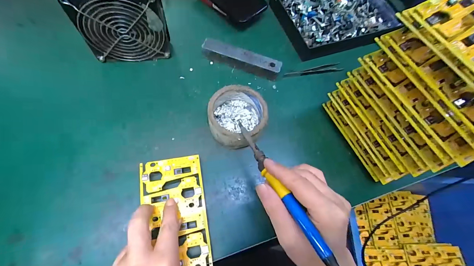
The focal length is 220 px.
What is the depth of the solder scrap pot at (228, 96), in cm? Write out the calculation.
Opposite edges: (237, 84), (237, 149)
True size parallel to the image plane: about 9.7 cm
Apparent size = 149 - 84 = 65 px
Distance = focal length * true size / apparent size = 220 * 9.7 / 65 = 32.8 cm
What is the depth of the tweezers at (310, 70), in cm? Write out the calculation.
Opposite edges: (283, 76), (342, 68)
True size parallel to the image plane: about 10.8 cm
Apparent size = sqrt((342 - 283)^2 + (76 - 68)^2) = 60 px
Distance = focal length * true size / apparent size = 220 * 10.8 / 60 = 39.6 cm
